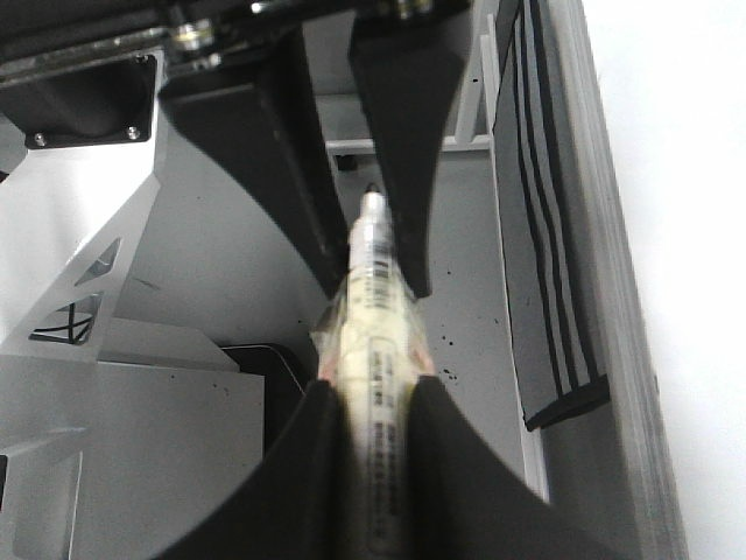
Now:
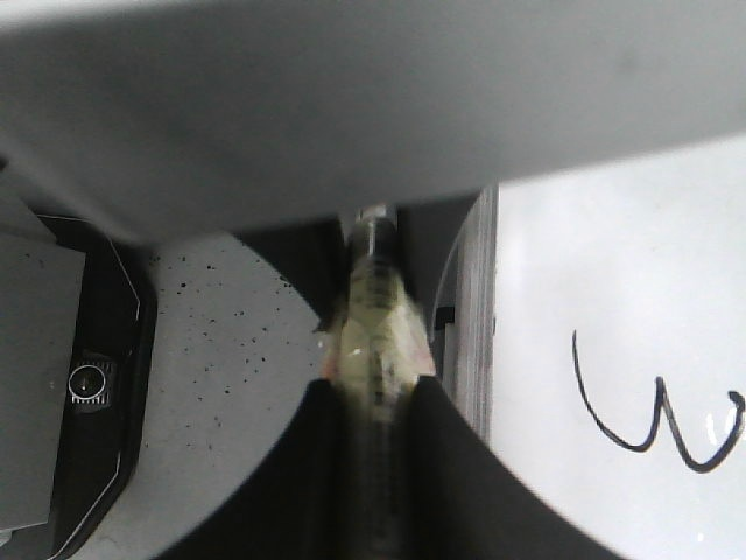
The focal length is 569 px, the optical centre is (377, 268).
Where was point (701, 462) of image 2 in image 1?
out of view
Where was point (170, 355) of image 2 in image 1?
hidden
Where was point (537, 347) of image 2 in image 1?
[716, 402]
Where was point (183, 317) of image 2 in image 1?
hidden
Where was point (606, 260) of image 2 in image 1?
out of view
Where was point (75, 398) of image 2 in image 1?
hidden
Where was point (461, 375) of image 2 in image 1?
[629, 448]
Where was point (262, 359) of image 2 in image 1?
hidden
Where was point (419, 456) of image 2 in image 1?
on the gripper
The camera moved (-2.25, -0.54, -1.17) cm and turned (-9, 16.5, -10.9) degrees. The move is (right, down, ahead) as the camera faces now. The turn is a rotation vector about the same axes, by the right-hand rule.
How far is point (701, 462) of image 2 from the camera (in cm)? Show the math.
In image 1: out of view, so can't triangulate
Depth ≈ 22.2 cm
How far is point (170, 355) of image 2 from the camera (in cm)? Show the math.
In image 1: hidden, so can't triangulate
Depth ≈ 102.7 cm
